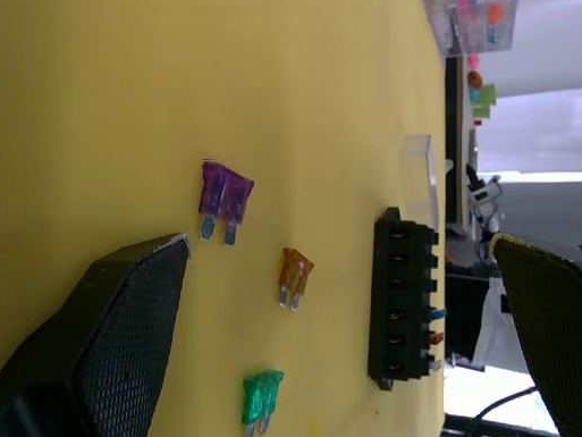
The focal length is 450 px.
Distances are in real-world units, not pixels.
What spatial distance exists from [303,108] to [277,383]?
0.10 meters

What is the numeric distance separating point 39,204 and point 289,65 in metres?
0.11

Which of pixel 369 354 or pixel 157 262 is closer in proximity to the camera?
pixel 157 262

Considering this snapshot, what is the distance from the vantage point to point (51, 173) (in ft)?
0.25

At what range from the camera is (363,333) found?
0.830 ft

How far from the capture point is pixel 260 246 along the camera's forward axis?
0.14m

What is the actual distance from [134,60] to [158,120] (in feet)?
0.04

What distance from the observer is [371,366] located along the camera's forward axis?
0.858ft

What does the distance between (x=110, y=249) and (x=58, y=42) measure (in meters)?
0.04

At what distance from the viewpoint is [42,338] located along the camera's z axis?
63mm

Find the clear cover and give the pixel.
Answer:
(421, 164)

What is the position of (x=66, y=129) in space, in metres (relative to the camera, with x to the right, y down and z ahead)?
(-0.039, -0.016, 0.078)

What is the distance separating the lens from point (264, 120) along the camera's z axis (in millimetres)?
143

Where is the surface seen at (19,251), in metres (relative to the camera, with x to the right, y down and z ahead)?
(-0.041, 0.005, 0.068)

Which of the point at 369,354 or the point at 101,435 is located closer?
the point at 101,435

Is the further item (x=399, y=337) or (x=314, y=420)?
(x=399, y=337)

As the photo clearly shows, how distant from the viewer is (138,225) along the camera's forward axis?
0.09 meters

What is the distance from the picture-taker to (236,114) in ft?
0.42
